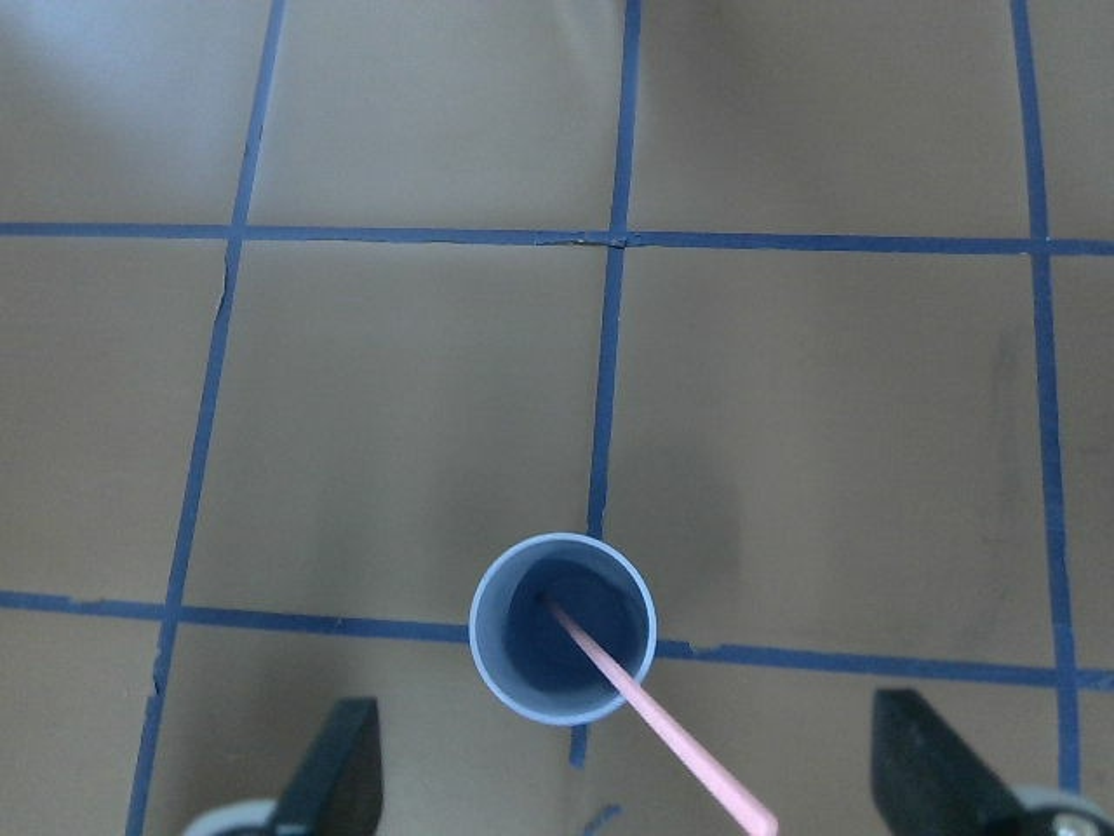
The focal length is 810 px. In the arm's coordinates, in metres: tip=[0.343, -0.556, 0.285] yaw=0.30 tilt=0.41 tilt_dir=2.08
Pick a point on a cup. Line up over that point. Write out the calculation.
Cup: at (531, 666)
Where the gripper would land: (633, 682)
Gap right in the image ≈ -0.054 m
Gap up in the image ≈ 0.006 m
Image right, in the arm's axes = (cos(yaw), sin(yaw)) = (cos(0.30), sin(0.30)) = (0.955, 0.296)
Image up, in the arm's axes = (-sin(yaw), cos(yaw)) = (-0.296, 0.955)
Move = gap right × image right + gap up × image up = -0.054 × (0.955, 0.296) + 0.006 × (-0.296, 0.955) = (-0.053, -0.010) m
Target = tip + move = (0.343, -0.556) + (-0.053, -0.010) = (0.290, -0.566) m
Distance to move = √((-0.053)² + (-0.010)²) = 0.054 m
Already lined up (within 0.02 m)? 0.054 ≥ 0.02, so no
